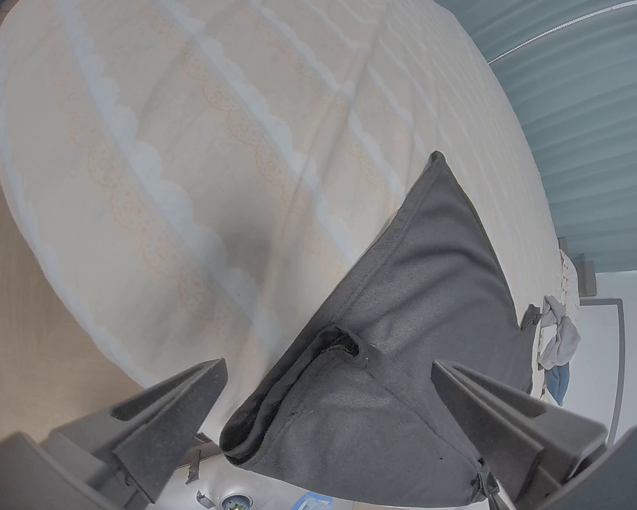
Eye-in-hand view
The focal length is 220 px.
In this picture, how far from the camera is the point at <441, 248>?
About 19.7 cm from the camera.

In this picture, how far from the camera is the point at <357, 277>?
About 14.9 cm from the camera.

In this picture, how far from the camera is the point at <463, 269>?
About 21.7 cm from the camera.

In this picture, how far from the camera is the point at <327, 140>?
About 15.0 cm from the camera.

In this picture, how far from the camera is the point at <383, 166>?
About 17.9 cm from the camera.

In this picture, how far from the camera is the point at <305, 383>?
About 11.7 cm from the camera.

